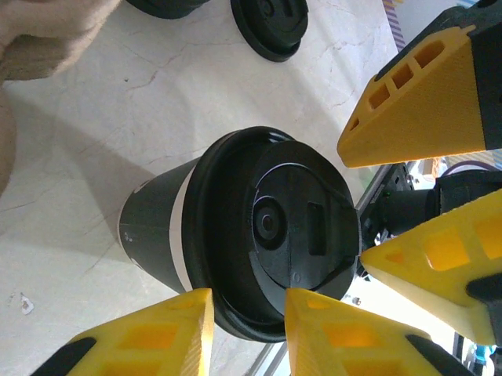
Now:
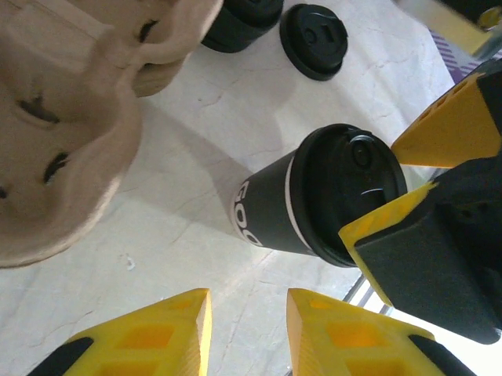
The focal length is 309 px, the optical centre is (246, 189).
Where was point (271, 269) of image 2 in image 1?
hidden
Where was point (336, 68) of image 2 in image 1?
[294, 48]
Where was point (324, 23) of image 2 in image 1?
out of view
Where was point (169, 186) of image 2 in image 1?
[82, 196]
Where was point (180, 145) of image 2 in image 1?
[99, 141]
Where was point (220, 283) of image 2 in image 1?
hidden
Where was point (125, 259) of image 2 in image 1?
[20, 300]
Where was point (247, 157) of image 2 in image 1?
[187, 154]
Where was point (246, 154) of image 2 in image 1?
[186, 151]
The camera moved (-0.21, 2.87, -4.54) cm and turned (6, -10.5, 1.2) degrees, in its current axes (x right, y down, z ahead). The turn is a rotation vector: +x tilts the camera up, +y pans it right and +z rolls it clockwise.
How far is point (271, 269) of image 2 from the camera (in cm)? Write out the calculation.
In image 1: hidden, so can't triangulate
Depth ≈ 27.7 cm
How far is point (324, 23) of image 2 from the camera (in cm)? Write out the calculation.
In image 1: out of view, so can't triangulate
Depth ≈ 34.1 cm
